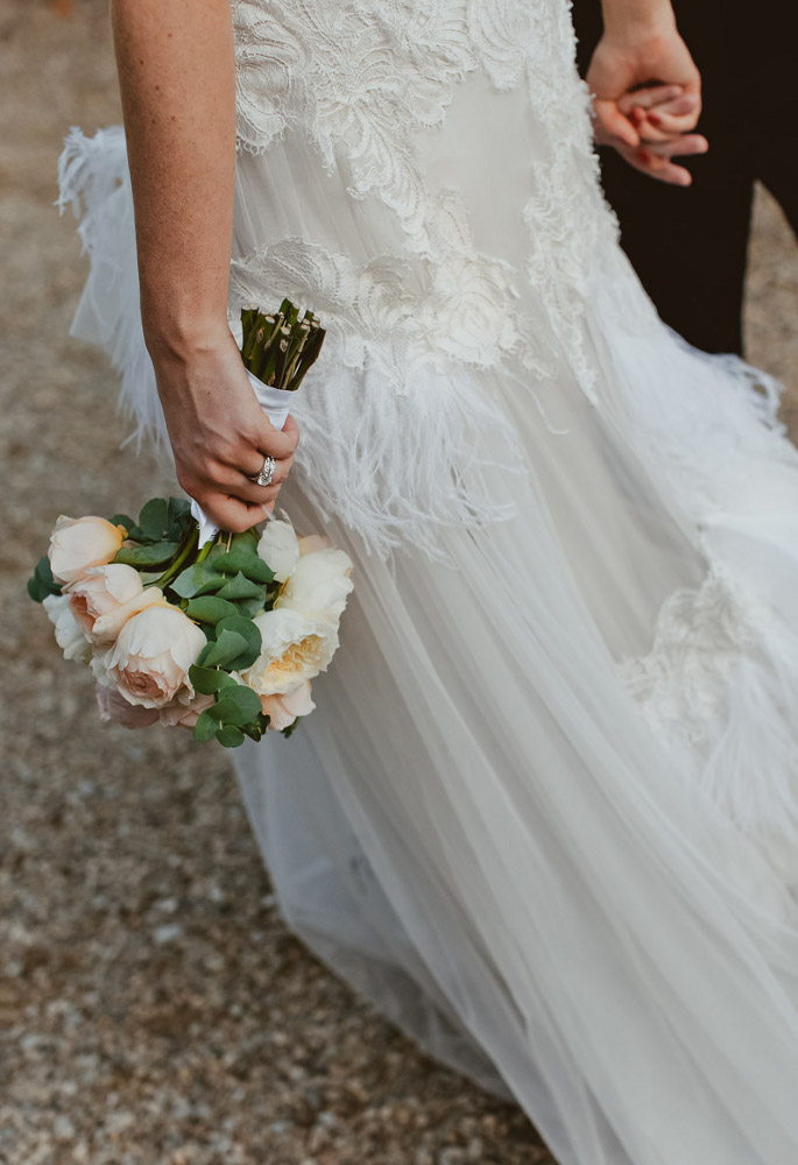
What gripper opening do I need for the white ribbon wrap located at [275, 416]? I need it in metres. 0.041
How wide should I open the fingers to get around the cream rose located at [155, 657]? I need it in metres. 0.064
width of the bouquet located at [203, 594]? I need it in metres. 0.196
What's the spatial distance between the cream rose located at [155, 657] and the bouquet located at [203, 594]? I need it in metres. 0.072
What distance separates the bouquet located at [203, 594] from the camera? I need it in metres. 1.089
